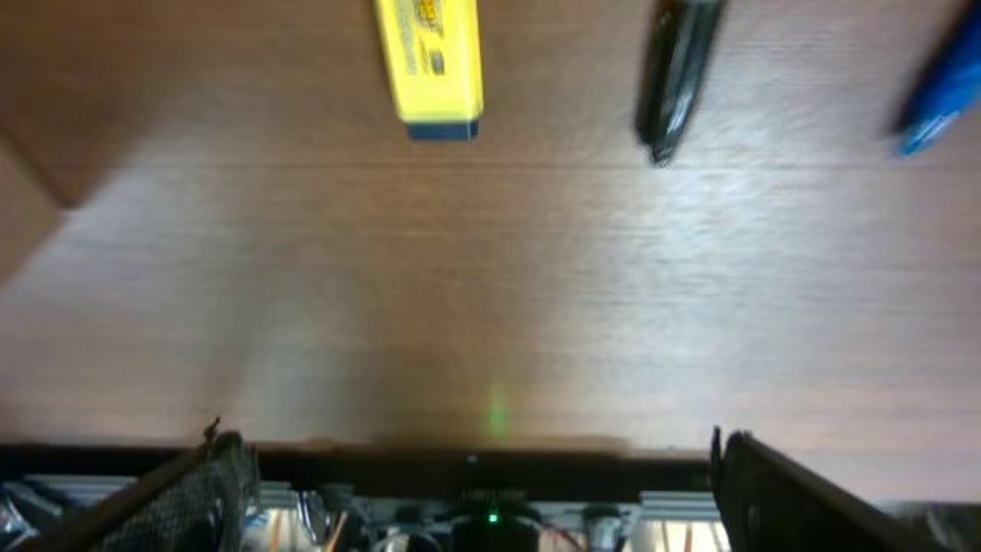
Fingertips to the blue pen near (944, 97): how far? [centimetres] About 16.0 centimetres straight-line.
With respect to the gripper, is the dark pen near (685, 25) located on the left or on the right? For the dark pen near (685, 25), it's right.
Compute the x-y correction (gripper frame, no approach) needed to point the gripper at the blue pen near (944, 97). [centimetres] It's 12.8 centimetres to the right and 5.9 centimetres up in the gripper's frame.
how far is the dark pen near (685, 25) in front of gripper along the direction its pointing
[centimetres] 6.9 centimetres more.
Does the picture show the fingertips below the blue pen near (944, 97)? Yes.
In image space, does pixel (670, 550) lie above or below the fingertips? Pixel (670, 550) appears below the fingertips in the shot.
